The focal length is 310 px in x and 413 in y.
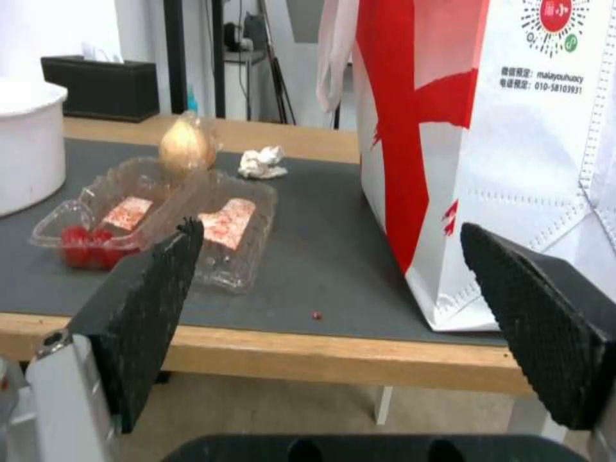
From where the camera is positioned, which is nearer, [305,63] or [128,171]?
[128,171]

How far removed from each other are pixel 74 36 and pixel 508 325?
103.3 cm

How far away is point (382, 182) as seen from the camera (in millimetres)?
328

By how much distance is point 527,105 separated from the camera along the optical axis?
0.725ft

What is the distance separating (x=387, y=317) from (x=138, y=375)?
234 millimetres

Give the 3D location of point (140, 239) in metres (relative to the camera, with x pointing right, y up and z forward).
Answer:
(-0.159, -0.009, 0.298)

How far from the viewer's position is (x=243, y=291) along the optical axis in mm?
293

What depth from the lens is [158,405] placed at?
3.512 feet

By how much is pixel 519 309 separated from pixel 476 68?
0.552 ft

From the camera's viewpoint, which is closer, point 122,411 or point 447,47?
point 122,411

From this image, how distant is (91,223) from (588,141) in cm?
44.8

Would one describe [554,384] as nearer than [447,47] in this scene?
Yes

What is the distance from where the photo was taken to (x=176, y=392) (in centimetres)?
111.9

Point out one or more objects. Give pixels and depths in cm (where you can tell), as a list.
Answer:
- clear hinged tray [161,218]
- crumpled tissue [262,161]: 50.5 cm
- takeout bag [487,147]: 23.1 cm

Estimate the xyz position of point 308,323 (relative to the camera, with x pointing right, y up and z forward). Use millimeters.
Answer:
(1, -62, 271)

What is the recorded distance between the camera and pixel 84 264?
0.30 metres

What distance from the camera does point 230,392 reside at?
1.15 m

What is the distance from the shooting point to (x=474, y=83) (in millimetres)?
218
